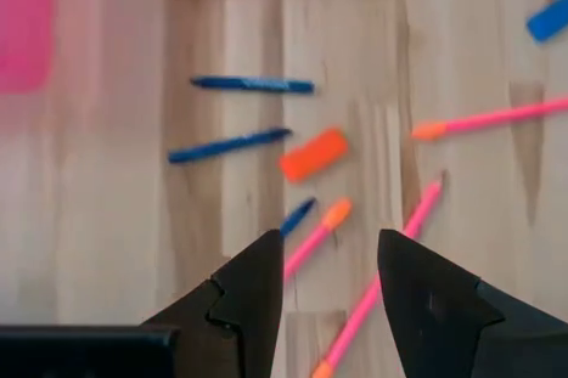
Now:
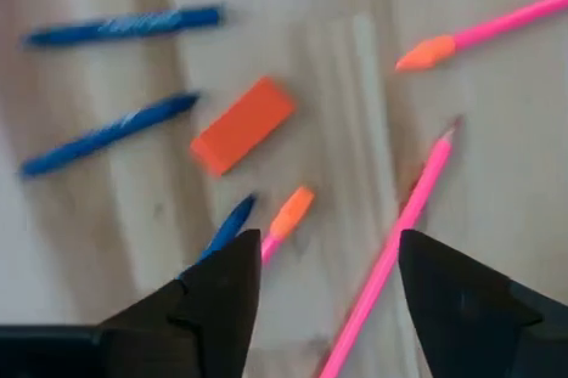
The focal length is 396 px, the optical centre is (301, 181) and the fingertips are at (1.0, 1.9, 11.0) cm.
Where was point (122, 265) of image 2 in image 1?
[215, 230]
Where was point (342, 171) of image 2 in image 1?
[370, 194]
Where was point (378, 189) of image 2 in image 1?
[392, 210]
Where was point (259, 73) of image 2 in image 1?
[328, 125]
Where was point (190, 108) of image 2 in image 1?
[281, 138]
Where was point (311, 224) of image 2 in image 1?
[346, 226]
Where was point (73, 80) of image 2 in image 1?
[215, 110]
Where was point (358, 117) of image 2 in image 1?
[384, 161]
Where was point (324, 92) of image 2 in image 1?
[365, 143]
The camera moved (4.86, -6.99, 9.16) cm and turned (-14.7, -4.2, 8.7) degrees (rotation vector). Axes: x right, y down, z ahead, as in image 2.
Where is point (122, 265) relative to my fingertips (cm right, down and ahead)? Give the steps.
Same point in image 1: (215, 230)
Lens distortion: small
Without the rotation = (215, 230) rotated by (14.7, 4.2, -8.7) degrees = (246, 138)
Shift in y = 138 - 265 = -127 px
Pixels from centre = 138 - 181 = -43 px
Depth = (focal length · move down - pixels from centre · move ahead) / shift = (396 · (-6.99) - (-43) · 9.16) / (-127) = (-2768.04 - (-393.88)) / (-127) = -2374.16 / (-127) = 18.7 cm
Right of the camera ≈ -8.6 cm
Down from the camera ≈ 4.0 cm
Offset = (right, down, depth) - fingertips = (-8.6, 4.0, 18.7) - (1.0, 1.9, 11.0) = (-9.6, 2.1, 7.7) cm
Between the fingers? no
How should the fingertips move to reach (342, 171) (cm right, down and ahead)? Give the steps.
Same point in image 1: (370, 194)
Lens distortion: small
Without the rotation = (370, 194) rotated by (14.7, 4.2, -8.7) degrees = (396, 77)
Shift in y = 77 - 171 = -94 px
Pixels from centre = 77 - 181 = -104 px
Depth = (focal length · move down - pixels from centre · move ahead) / shift = (396 · (-6.99) - (-104) · 9.16) / (-94) = (-2768.04 - (-952.64)) / (-94) = -1815.4 / (-94) = 19.3 cm
Right of the camera = (x - centre x) · depth / focal length = (342 - 301) · 19.3 / 396 = 2.0 cm
Down from the camera = (y - centre y) · depth / focal length = (171 - 181) · 19.3 / 396 = -0.5 cm
Offset = (right, down, depth) - fingertips = (2.0, -0.5, 19.3) - (1.0, 1.9, 11.0) = (1.0, -2.4, 8.3) cm
Between the fingers? no
